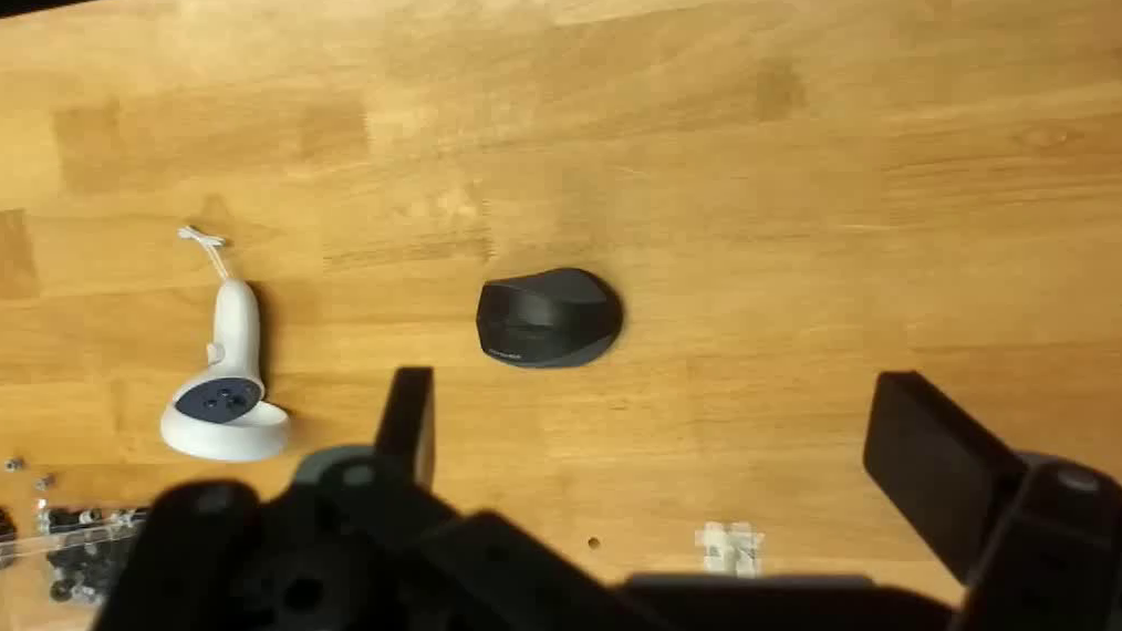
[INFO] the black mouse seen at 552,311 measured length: 0.102 m
